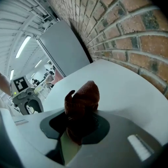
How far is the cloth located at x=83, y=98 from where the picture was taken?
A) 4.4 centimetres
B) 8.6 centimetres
B
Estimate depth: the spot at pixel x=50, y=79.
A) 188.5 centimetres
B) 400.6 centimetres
A
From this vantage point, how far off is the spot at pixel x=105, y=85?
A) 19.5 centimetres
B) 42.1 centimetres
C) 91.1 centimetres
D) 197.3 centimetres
A
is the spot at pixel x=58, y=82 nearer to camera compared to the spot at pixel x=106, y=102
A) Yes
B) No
B
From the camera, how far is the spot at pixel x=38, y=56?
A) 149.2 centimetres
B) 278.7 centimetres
B
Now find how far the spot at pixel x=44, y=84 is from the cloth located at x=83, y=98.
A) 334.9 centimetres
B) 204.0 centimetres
A
